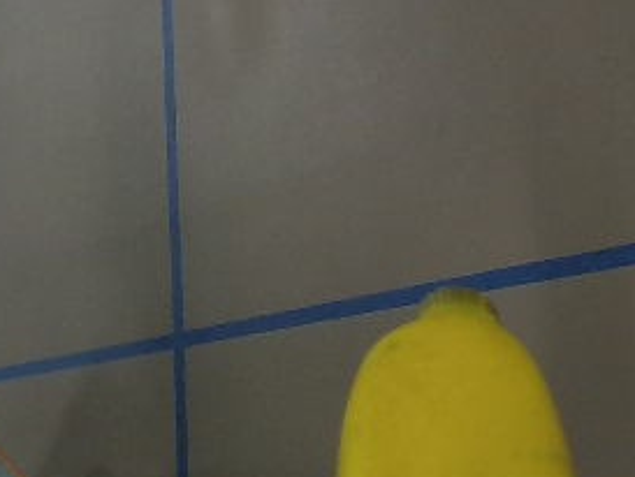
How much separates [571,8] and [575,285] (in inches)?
5.49

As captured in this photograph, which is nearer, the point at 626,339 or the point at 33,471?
the point at 626,339

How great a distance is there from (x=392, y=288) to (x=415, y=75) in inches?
4.69

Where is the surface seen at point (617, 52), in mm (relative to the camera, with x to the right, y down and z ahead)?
(145, -90, 506)

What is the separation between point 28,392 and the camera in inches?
32.19

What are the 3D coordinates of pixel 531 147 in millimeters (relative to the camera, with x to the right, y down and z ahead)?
(109, -46, 535)

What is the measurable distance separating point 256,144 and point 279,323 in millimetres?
114

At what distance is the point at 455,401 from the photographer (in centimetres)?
15.5

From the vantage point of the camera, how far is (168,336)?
2.348 ft

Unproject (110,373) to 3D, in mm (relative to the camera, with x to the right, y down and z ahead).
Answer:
(-141, 92, 754)

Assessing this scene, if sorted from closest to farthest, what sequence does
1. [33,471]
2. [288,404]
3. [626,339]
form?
[626,339] → [288,404] → [33,471]

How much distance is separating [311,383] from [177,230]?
0.517ft

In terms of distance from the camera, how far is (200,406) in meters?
0.686

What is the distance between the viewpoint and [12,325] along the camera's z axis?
2.761ft

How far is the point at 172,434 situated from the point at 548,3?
1.190 feet

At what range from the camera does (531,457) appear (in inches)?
5.98

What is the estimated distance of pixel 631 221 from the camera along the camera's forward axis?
494 millimetres

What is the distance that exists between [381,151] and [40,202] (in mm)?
340

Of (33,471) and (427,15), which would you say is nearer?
(427,15)

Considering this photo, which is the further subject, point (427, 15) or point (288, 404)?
point (288, 404)

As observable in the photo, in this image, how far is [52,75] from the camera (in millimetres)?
842

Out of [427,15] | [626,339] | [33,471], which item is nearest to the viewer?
[626,339]

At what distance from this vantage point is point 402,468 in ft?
0.493
